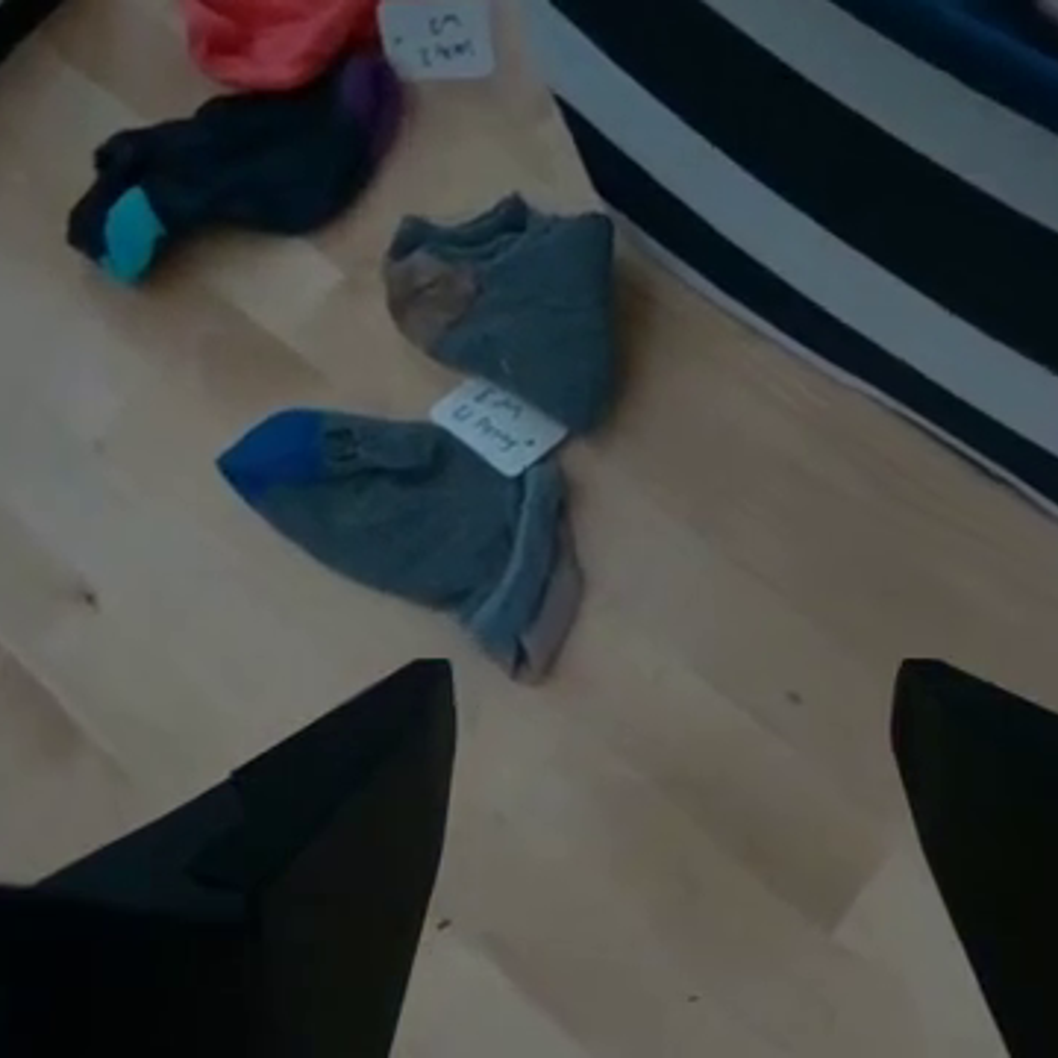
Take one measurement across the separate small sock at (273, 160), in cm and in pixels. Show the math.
Real size ≈ 15.7 cm
Edge pixels: (67, 225), (396, 123)
Apparent size = √((396 − 67)² + (225 − 123)²) = 344 px
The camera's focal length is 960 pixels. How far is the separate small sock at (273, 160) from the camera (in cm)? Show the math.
Depth = focal length × real size / apparent size = 960 × 15.7 / 344 = 43.8 cm
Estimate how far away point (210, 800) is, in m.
0.071
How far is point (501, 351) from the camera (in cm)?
38.1
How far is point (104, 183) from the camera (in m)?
0.428
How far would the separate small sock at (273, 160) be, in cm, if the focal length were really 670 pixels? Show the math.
Depth = focal length × real size / apparent size = 670 × 15.7 / 344 = 30.6 cm
